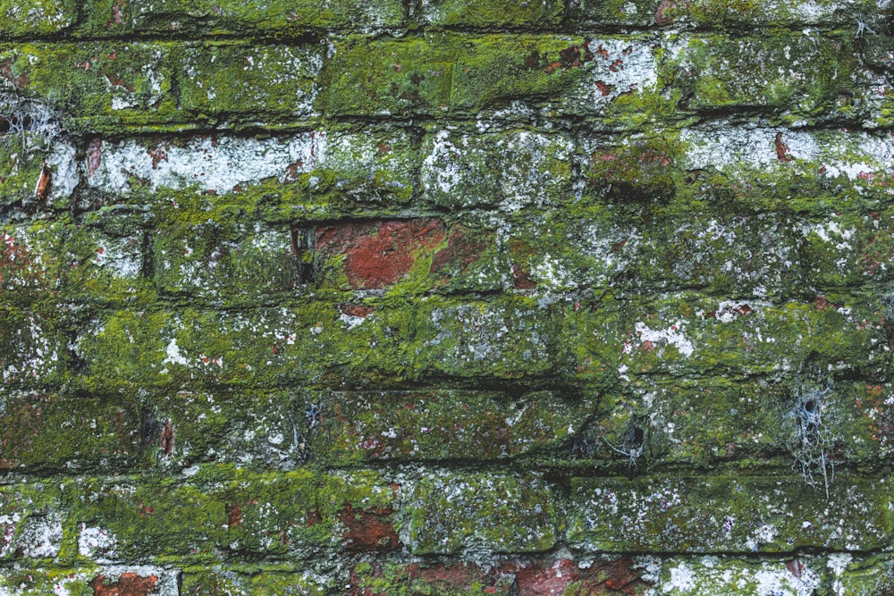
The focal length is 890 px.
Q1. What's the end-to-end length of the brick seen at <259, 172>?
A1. 220 millimetres.

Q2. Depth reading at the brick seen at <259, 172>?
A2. Maybe 600 millimetres.

